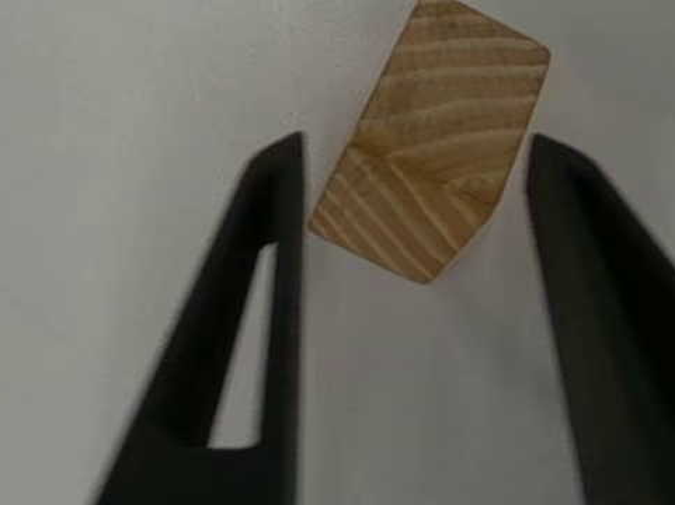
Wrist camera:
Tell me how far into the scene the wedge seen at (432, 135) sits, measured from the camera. Approximately 14 centimeters.
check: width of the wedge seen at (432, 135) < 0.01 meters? Nope.
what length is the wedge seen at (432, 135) Approximately 5 centimeters.
